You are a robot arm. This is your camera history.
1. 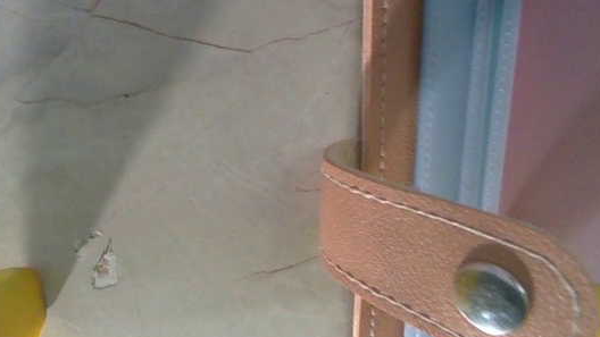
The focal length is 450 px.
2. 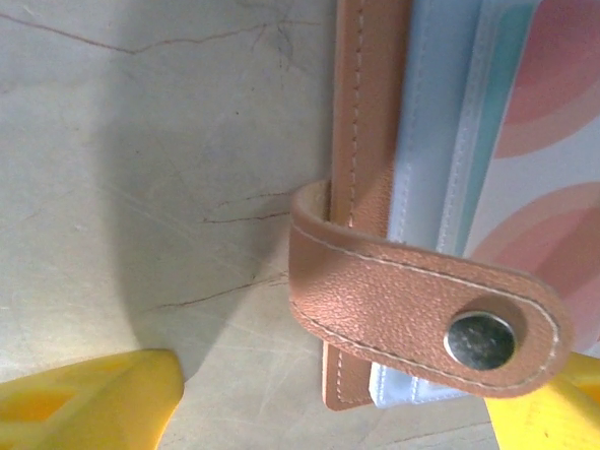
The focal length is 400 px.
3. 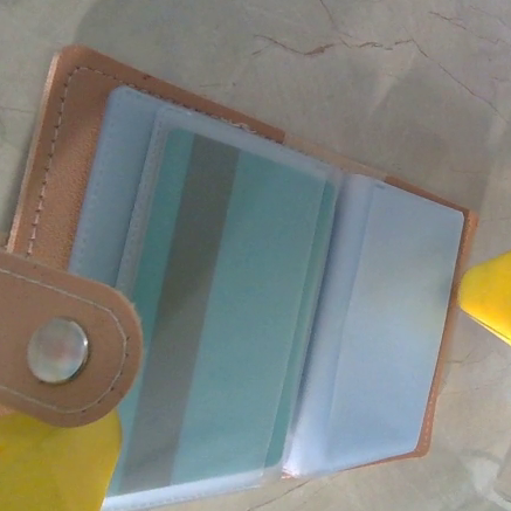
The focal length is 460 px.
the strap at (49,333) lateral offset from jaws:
Left: 4 cm
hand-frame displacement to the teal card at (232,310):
Left: 2 cm / up: 0 cm / forward: 3 cm
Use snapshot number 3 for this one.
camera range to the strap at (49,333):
7 cm
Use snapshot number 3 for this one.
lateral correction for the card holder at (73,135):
Left: 5 cm
